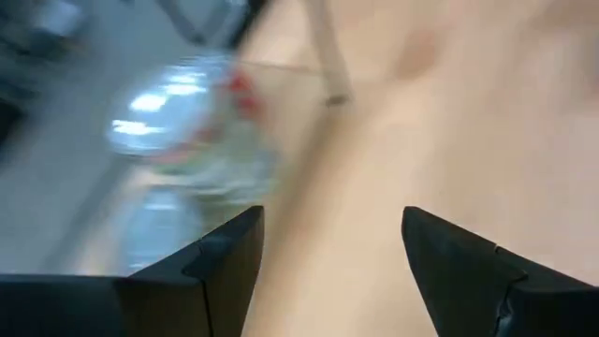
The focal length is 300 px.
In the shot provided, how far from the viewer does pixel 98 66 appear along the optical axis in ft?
6.909

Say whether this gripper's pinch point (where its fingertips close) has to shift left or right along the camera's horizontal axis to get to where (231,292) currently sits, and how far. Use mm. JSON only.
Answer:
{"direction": "left", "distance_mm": 27}

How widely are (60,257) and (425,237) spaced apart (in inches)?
79.11

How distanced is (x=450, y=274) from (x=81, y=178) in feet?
7.018

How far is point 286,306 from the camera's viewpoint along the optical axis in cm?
29.8

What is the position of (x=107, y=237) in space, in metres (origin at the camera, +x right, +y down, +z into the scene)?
(-0.252, 0.085, 0.387)

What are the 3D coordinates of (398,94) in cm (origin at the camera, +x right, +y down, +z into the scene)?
(11.4, -9.2, 36.0)

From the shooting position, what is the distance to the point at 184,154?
214 millimetres

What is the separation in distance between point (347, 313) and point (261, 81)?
278 millimetres

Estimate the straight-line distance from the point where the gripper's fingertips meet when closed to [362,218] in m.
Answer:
0.210

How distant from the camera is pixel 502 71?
32.9 centimetres

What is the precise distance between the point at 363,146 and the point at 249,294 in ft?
0.907

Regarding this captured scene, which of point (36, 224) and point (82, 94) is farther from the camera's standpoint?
point (82, 94)

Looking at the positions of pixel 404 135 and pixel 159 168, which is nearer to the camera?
pixel 159 168

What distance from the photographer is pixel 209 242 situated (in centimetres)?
7.8

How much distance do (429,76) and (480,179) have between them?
13.8 cm

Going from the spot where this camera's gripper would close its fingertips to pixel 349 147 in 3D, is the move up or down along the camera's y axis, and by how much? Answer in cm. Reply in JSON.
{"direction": "up", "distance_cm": 4.6}

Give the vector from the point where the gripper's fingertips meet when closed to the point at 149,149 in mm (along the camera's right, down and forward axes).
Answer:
(-113, -34, 94)

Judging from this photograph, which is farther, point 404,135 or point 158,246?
point 404,135

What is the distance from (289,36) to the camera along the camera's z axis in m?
0.459

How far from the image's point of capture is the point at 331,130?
0.367 metres

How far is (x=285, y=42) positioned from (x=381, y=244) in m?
0.326

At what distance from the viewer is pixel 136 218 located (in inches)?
10.46

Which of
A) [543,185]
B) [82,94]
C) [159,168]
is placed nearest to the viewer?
[159,168]

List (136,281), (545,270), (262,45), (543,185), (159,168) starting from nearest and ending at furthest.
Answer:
1. (136,281)
2. (545,270)
3. (159,168)
4. (543,185)
5. (262,45)

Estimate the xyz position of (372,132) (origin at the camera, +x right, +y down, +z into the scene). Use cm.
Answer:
(8.1, -4.4, 34.8)

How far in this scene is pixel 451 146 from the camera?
1.024 ft
